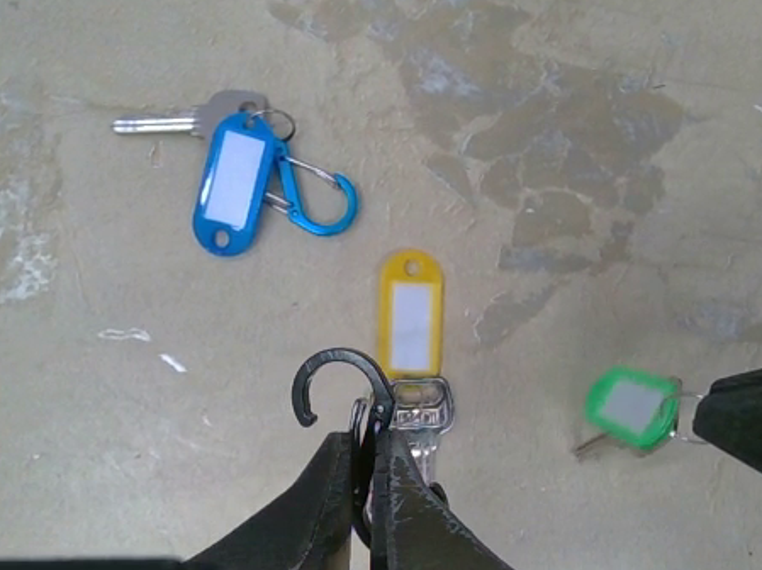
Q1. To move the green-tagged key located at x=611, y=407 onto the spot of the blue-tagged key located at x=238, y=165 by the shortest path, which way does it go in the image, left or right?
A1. left

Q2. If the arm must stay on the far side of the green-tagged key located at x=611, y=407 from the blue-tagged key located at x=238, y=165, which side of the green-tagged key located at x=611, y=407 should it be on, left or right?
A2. right

